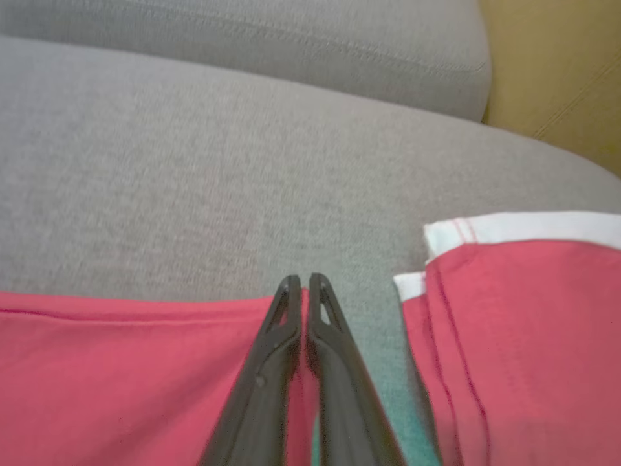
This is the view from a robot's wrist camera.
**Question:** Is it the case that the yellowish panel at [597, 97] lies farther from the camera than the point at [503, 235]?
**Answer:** Yes

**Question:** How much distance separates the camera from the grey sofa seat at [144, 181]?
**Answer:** 14.4 cm

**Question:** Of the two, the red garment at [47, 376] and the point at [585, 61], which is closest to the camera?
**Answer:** The red garment at [47, 376]

